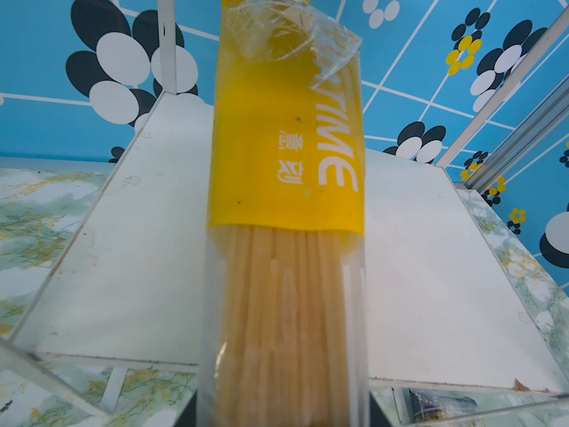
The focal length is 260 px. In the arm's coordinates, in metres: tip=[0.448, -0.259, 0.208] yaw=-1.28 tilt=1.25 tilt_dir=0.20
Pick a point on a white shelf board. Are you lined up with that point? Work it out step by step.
White shelf board: at (453, 335)
Spot straight below the gripper: (261, 388)
Offset right in the picture ≈ 0.115 m
Offset up in the picture ≈ 0.032 m
Picture right, in the arm's axes = (cos(yaw), sin(yaw)) = (cos(-1.28), sin(-1.28)) = (0.287, -0.958)
Picture up, in the arm's axes = (-sin(yaw), cos(yaw)) = (0.958, 0.287)
Move = offset right × picture right + offset up × picture up = 0.115 × (0.287, -0.958) + 0.032 × (0.958, 0.287) = (0.064, -0.101) m
Target = tip + move = (0.448, -0.259) + (0.064, -0.101) = (0.512, -0.360) m
Length of the move = √(0.064² + (-0.101)²) = 0.120 m
Lined up (within 0.02 m)? 0.120 ≥ 0.02, so no
